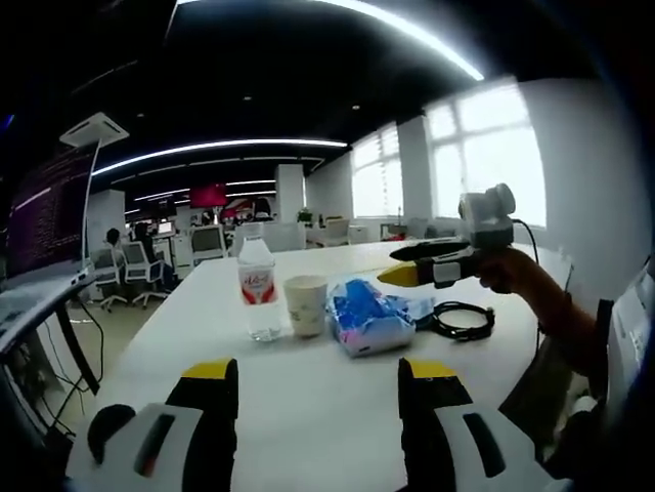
With the gripper fingers opening to 1 in, is the paper cup at <305, 291> narrow enough to fit between them? Reply YES or NO. NO
Is the bottle at <256, 260> narrow enough to fit between gripper fingers opened all the way to 5 in? Reply YES or NO. YES
where is the bottle at <256, 260> relative to the paper cup at <305, 291> in camera left/right, up/down, forward/back terms? Give it in inches. 2.6 to the left, then 1.7 up, then 0.5 back
